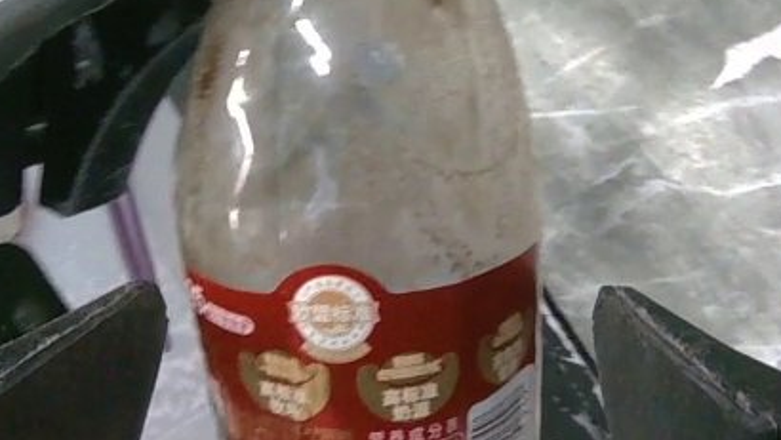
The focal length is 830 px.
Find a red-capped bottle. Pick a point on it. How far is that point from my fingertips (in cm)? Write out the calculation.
Where the fingertips would meet: at (379, 300), depth ~ 14.9 cm
Red-capped bottle: at (359, 218), depth ~ 10.7 cm
Ahead = object depth - fingertip depth = 10.7 - 14.9 = -4.2 cm
Right of the fingertips ~ -0.1 cm
Down from the fingertips ~ -1.6 cm
Straight-line distance = sqrt(ahead**2 + right**2 + down**2) = sqrt((-4.2)**2 + (-0.1)**2 + (-1.6)**2) = 4.5 cm
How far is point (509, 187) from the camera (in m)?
0.115
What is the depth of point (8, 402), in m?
0.094
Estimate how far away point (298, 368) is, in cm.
11.2
